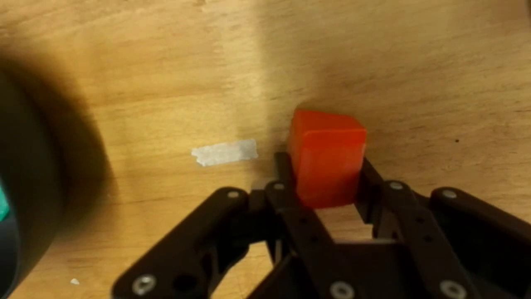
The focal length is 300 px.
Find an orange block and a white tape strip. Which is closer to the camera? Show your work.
Orange block: pixel (330, 166), depth ≈ 14.0 cm
White tape strip: pixel (226, 152), depth ≈ 18.7 cm
Depths: 14.0 < 18.7
Answer: orange block
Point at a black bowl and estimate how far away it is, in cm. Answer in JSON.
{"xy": [31, 136], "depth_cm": 16.0}
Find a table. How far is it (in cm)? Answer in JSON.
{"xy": [435, 74], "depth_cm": 15.2}
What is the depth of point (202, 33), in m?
0.17
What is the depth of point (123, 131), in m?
0.19
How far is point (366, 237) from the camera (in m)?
0.19
